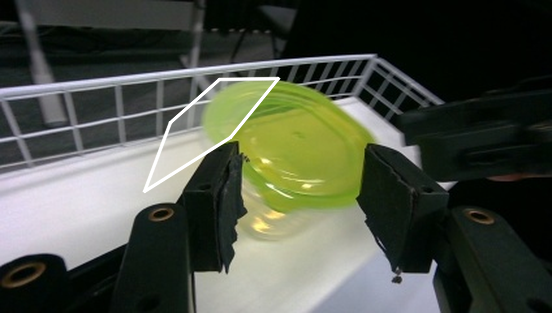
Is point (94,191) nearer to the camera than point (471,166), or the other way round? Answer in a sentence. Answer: Looking at point (471,166) and point (94,191), what sits nearer the lens is point (471,166).
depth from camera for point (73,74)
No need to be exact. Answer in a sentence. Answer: Relative to the camera, point (73,74) sits at a depth of 137 cm.
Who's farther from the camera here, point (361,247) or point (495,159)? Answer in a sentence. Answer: Between point (361,247) and point (495,159), the one lying at greater depth is point (361,247).
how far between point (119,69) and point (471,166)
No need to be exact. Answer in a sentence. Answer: Point (119,69) and point (471,166) sit about 172 cm from each other.
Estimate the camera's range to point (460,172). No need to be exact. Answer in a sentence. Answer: From the viewpoint of this photo, point (460,172) is 14 cm away.
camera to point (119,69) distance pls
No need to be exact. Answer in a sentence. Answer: The distance between the camera and point (119,69) comes out to 150 cm.
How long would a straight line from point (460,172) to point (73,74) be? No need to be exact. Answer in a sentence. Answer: distance from point (460,172) to point (73,74) is roughly 168 cm
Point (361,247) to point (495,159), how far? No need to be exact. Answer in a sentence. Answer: Point (361,247) and point (495,159) are 10 cm apart.
